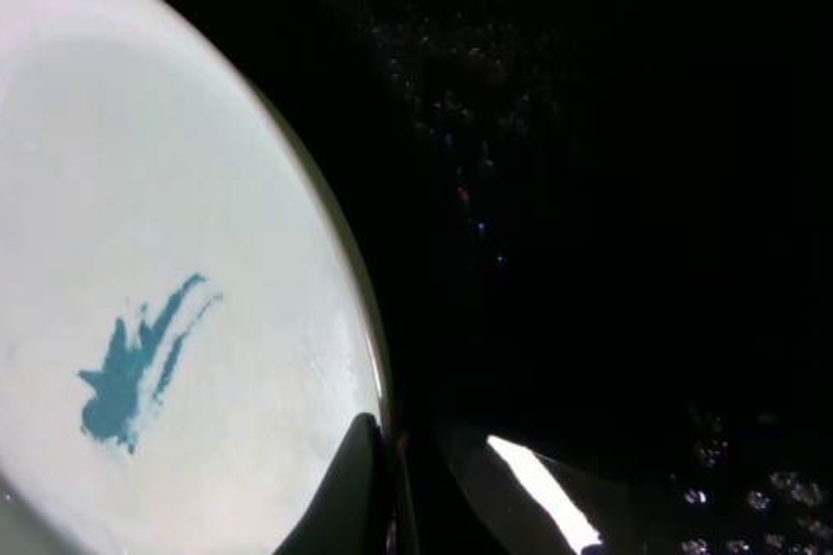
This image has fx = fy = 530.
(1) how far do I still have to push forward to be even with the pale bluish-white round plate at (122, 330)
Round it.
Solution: Around 4 cm to go.
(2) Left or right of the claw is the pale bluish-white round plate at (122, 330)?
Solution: Pretty sure it's left.
